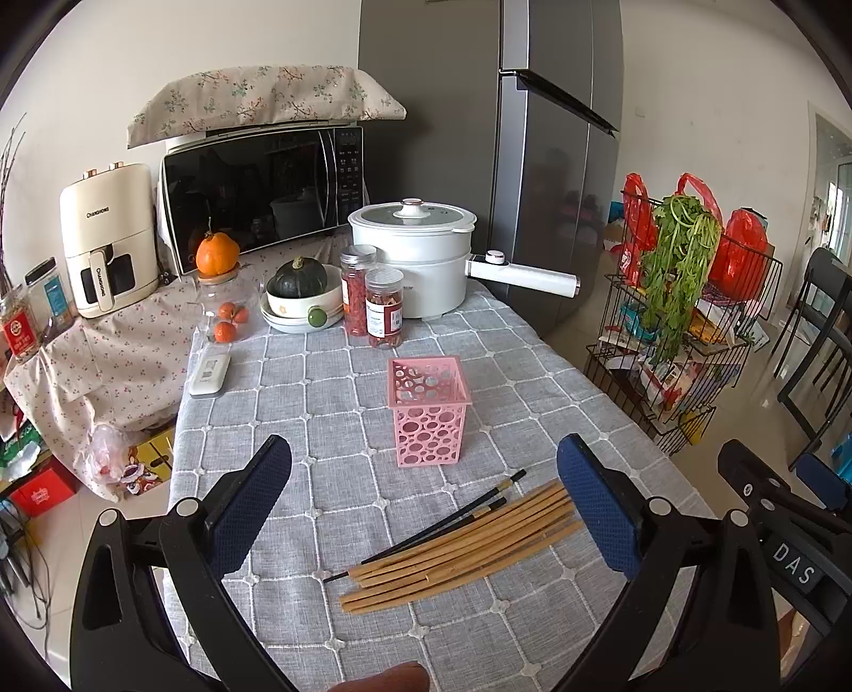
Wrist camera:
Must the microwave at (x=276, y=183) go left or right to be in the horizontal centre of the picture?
right
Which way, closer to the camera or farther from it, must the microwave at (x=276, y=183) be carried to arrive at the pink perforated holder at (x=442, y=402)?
closer
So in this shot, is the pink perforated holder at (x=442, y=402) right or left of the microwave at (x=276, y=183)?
right
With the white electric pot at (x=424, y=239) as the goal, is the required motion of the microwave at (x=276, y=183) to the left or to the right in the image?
right
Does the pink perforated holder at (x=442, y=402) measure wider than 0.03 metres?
yes
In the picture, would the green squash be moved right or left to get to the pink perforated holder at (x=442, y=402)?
right
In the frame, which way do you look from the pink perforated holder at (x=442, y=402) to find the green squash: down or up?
up
